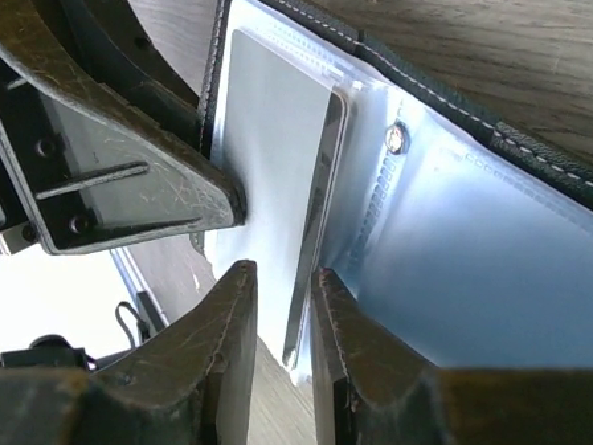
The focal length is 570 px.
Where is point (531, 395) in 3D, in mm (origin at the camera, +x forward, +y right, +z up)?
(33, 14, -10)

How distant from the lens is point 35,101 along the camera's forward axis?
0.20 m

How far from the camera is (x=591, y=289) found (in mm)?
98

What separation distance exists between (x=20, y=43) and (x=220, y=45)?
6.9 cm

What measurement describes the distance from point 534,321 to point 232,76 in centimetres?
10.4

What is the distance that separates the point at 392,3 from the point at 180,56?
19.7 cm

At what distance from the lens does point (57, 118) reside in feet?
0.65

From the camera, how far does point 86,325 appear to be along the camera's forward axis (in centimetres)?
81.6

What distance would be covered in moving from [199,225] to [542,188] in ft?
0.35

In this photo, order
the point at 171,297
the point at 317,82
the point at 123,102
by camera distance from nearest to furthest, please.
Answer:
the point at 317,82 < the point at 123,102 < the point at 171,297

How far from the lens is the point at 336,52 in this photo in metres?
0.13

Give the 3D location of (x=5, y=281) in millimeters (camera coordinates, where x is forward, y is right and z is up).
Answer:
(737, -377, -76)

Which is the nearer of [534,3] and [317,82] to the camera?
[534,3]

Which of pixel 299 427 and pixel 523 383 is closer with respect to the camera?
pixel 523 383

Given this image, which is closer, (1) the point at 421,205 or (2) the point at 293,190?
(1) the point at 421,205

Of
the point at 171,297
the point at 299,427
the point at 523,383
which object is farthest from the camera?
the point at 171,297

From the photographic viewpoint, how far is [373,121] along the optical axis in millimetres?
126

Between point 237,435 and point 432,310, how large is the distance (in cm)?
4.9

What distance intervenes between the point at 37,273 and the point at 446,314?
736 mm

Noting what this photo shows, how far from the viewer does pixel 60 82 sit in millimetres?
180

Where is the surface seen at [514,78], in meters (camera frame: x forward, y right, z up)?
(0.117, 0.045, 0.029)

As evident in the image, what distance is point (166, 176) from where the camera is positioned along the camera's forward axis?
0.592ft

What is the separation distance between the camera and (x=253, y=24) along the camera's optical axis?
5.97 inches
